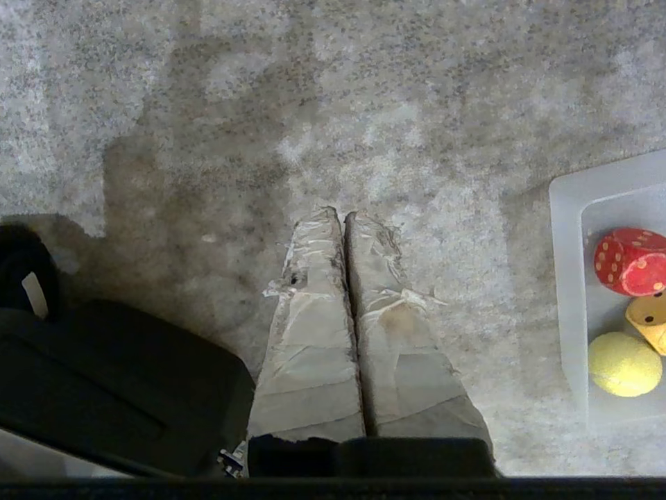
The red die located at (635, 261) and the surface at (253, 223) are 14.0 inches apart.
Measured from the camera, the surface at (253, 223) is 17.4 inches away.
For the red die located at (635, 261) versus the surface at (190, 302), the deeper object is the surface at (190, 302).
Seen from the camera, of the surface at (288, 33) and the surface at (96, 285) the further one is the surface at (96, 285).
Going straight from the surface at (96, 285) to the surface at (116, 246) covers 2.3 inches.
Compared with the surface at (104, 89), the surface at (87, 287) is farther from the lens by 3.8 inches.
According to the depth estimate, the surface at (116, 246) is 17.9 inches from the camera.
